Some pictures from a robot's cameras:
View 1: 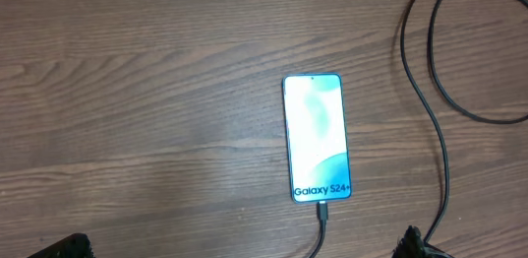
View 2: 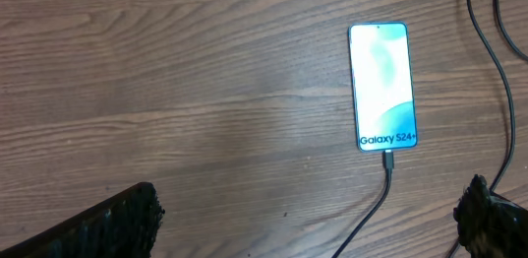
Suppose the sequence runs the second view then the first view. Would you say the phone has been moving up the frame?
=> no
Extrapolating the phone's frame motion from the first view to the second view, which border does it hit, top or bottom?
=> top
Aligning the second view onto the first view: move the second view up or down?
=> down
